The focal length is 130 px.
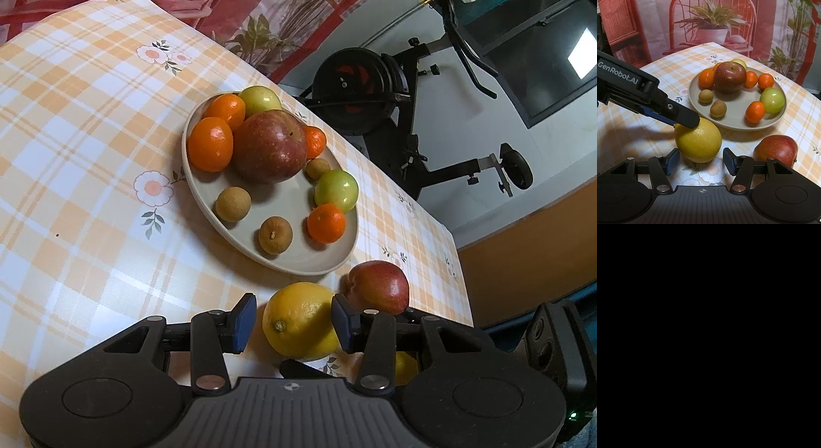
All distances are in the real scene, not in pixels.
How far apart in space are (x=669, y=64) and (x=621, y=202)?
40.5 cm

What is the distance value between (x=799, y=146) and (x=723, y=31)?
572 mm

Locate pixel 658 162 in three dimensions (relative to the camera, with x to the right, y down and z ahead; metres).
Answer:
(-0.036, 0.036, 0.081)

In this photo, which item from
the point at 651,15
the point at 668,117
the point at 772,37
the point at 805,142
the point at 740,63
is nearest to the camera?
the point at 668,117

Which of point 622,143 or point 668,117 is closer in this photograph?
point 668,117

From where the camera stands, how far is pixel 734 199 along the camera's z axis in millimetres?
48

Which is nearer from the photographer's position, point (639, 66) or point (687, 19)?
point (687, 19)

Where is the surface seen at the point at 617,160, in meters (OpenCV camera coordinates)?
(-0.155, 0.080, 0.166)

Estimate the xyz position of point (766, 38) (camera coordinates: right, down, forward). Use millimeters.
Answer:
(317, -403, 564)

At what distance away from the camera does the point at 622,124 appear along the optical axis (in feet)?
0.721

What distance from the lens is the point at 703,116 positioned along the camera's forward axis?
0.669 ft

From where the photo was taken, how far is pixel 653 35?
1.609 feet

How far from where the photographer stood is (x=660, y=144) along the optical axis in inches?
7.51

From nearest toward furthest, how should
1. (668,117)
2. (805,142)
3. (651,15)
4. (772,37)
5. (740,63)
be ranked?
1. (668,117)
2. (805,142)
3. (740,63)
4. (651,15)
5. (772,37)

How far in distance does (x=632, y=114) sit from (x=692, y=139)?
0.187m

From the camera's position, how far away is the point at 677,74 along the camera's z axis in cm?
33.3

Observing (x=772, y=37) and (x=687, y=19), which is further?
(x=772, y=37)

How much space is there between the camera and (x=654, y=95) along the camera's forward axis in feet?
0.300

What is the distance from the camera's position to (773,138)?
0.139 m

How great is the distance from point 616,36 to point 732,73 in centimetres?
60.7

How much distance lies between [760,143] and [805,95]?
258 mm

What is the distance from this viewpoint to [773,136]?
14.3cm

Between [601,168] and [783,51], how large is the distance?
915mm
